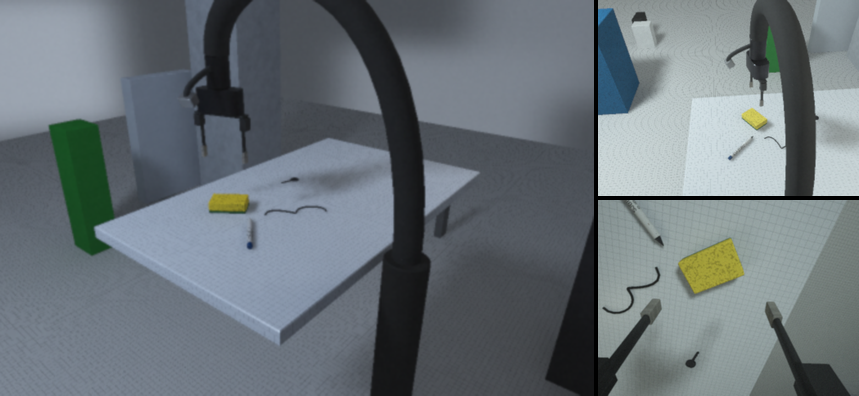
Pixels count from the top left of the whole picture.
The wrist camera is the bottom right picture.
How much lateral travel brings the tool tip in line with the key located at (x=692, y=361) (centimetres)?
Roughly 6.2 centimetres left.
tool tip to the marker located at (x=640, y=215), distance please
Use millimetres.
roughly 178 millimetres
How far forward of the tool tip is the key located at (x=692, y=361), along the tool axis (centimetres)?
Still 11.9 centimetres.
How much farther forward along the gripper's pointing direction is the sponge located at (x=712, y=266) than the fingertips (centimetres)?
9.5 centimetres forward.
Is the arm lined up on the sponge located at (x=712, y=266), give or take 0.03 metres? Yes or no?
Yes
